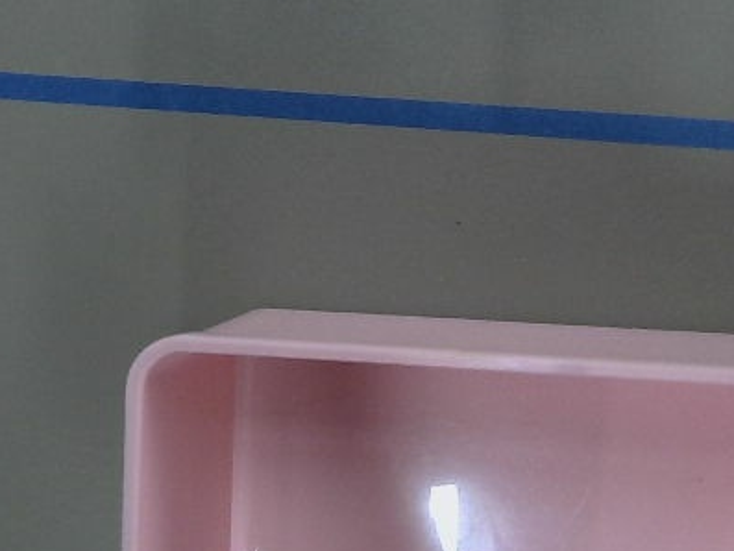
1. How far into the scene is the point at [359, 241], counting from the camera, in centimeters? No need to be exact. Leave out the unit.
32
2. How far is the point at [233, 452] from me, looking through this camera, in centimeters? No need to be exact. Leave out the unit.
33
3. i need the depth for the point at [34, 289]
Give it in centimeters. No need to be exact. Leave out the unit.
33
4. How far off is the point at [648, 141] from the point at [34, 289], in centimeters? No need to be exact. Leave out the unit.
24
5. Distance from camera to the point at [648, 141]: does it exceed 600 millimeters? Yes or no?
No.
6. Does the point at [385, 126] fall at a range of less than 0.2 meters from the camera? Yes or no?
No.
